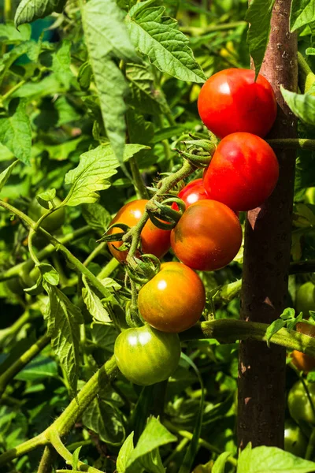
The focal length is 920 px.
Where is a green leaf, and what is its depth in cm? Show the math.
Location: (64, 332)
Endpoints: (54, 286), (75, 394)
Apparent size = √((75 - 54)² + (394 - 286)²) = 110 px
Real size ≈ 8.8 cm
Distance = focal length × real size / apparent size = 920 × 8.8 / 110 = 73.6 cm
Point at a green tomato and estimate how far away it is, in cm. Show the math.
Location: (146, 355)
Endpoints: (114, 353), (179, 356)
Apparent size = √((179 - 114)² + (356 - 353)²) = 65 px
Real size ≈ 5.0 cm
Distance = focal length × real size / apparent size = 920 × 5.0 / 65 = 70.8 cm
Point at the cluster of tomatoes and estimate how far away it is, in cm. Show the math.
Location: (201, 222)
Endpoints: (135, 381), (260, 76)
Apparent size = √((260 - 135)² + (381 - 76)²) = 330 px
Real size ≈ 25.0 cm
Distance = focal length × real size / apparent size = 920 × 25.0 / 330 = 69.7 cm
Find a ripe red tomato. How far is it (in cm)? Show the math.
Location: (242, 172)
Endpoints: (226, 204), (259, 138)
Apparent size = √((259 - 226)² + (204 - 138)²) = 74 px
Real size ≈ 5.6 cm
Distance = focal length × real size / apparent size = 920 × 5.6 / 74 = 69.6 cm
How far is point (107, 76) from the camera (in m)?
0.549
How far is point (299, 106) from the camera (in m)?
0.602
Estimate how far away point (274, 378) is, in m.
0.790
